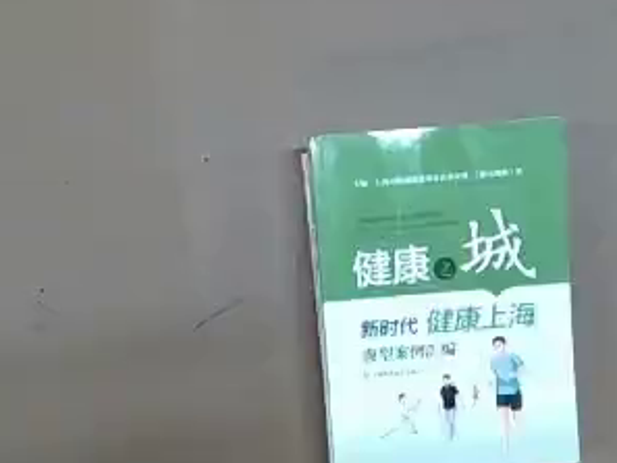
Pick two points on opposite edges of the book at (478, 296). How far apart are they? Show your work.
Actual size: about 17.4 cm
Opposite edges: (318, 307), (569, 291)
Size in the image = sqrt((569 - 318)^2 + (307 - 291)^2) = 252 px
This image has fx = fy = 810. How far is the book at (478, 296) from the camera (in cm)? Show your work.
Depth = focal length * actual size / size in the image = 810 * 17.4 / 252 = 55.9 cm
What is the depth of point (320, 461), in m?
0.609
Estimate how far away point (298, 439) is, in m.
0.607
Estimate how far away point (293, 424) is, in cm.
60.6
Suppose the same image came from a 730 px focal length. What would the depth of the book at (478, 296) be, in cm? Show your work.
Depth = focal length * actual size / size in the image = 730 * 17.4 / 252 = 50.4 cm
